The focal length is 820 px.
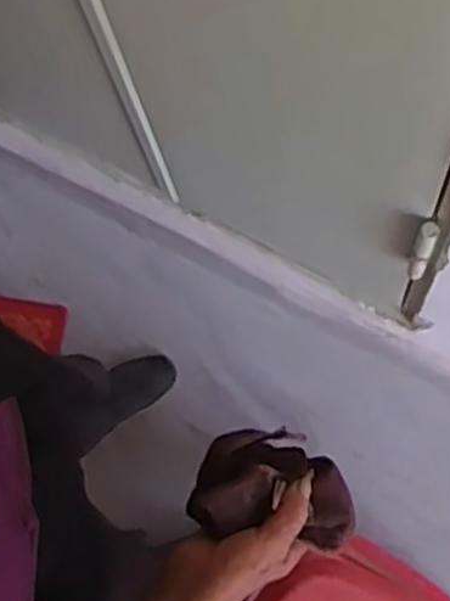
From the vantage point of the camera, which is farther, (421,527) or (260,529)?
(421,527)

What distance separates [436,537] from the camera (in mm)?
1372

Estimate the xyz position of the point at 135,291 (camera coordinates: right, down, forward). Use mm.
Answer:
(-152, -14, 1439)

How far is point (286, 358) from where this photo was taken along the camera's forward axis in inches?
56.89

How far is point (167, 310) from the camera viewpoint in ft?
4.691

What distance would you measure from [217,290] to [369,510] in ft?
1.568

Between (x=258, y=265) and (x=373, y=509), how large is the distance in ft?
1.636

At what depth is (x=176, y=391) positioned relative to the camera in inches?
56.32

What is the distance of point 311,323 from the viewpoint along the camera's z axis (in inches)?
55.62

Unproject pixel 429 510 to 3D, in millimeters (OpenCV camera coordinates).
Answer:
(359, 367, 1384)

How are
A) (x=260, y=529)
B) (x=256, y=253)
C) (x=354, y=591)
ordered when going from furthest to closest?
(x=256, y=253), (x=354, y=591), (x=260, y=529)

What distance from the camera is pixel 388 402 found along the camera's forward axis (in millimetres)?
1412

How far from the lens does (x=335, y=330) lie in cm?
139.1

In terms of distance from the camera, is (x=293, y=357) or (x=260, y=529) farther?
(x=293, y=357)

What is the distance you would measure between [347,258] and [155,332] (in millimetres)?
453

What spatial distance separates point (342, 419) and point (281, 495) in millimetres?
920

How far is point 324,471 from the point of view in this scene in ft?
1.845

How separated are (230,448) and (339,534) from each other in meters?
0.103

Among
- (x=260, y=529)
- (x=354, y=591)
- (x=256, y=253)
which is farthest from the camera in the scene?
(x=256, y=253)

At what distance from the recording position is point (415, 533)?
139.1cm

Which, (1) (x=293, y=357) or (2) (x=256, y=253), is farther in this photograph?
(1) (x=293, y=357)

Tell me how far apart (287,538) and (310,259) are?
26.52 inches

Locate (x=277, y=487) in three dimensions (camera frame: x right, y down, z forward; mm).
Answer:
(36, 126, 544)
